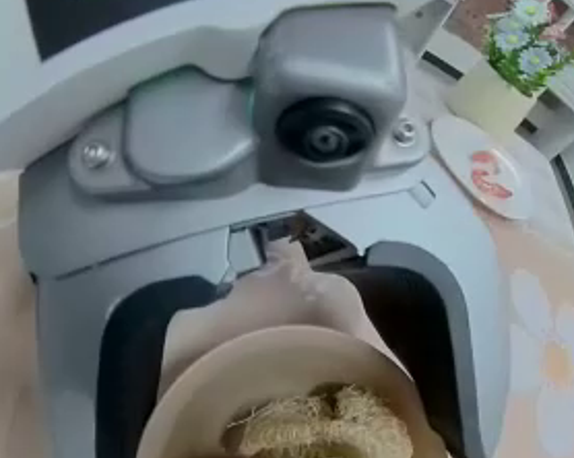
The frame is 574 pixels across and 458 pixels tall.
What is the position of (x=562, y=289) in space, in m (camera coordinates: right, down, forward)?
(0.308, 0.052, 0.262)

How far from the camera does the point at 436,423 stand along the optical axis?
0.341 feet

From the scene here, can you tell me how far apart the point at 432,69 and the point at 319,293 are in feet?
11.144

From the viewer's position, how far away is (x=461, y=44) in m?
2.698

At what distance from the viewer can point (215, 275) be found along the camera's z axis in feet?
0.335

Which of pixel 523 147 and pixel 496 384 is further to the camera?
pixel 523 147

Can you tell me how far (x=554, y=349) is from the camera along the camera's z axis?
0.693ft

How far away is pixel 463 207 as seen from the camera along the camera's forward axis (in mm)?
106

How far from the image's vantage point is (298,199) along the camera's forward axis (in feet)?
0.344

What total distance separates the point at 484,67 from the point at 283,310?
0.401 m

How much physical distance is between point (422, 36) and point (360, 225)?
325.5 centimetres

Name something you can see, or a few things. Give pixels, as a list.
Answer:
- straw-coloured fibre scrubber (321,421)

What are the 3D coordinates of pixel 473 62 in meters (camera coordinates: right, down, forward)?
(1.720, -1.782, 2.749)

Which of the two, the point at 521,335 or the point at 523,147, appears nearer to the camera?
the point at 521,335

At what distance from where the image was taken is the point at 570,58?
0.277 metres

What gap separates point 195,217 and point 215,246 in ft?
0.036

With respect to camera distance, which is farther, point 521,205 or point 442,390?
point 521,205

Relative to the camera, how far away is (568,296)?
0.855 ft
